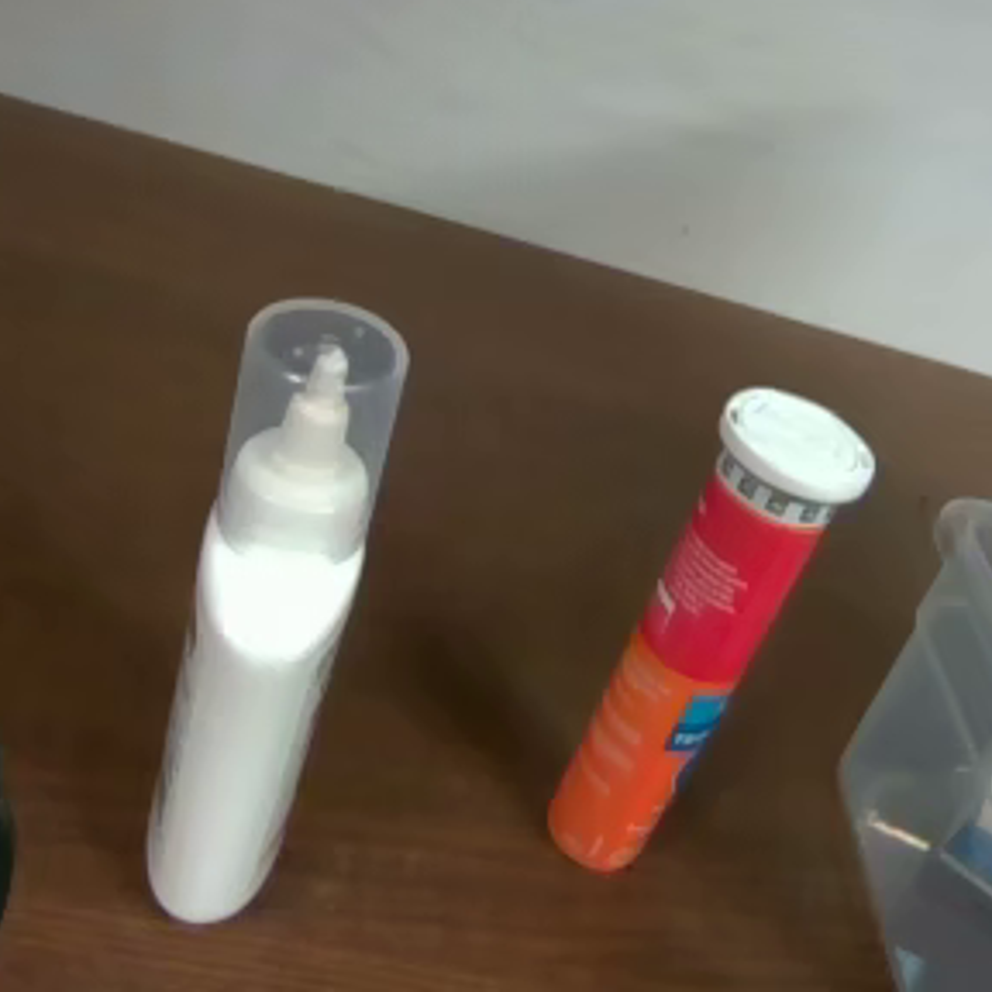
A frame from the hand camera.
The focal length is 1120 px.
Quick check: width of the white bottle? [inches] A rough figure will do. 1 in.
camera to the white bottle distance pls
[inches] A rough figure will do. 8 in.
